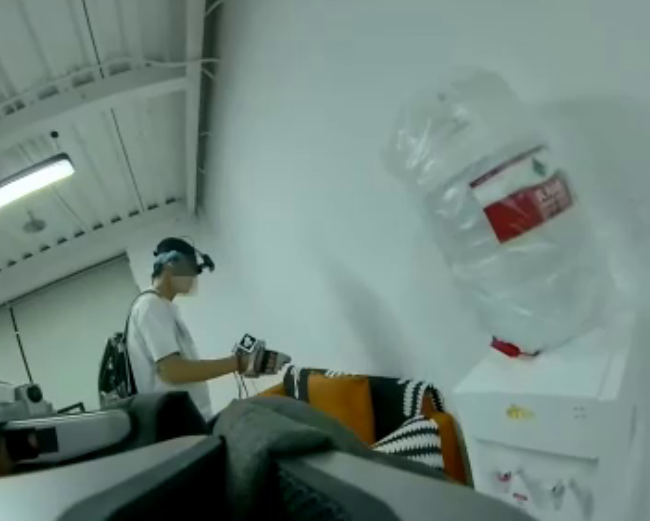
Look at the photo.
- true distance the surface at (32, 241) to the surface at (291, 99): 10.5 feet
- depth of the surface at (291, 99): 3.9 feet
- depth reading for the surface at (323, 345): 5.6 feet
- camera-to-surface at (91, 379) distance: 7.3 feet
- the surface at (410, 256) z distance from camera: 3.2 feet
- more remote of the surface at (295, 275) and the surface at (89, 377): the surface at (89, 377)
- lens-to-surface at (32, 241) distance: 6.6 feet
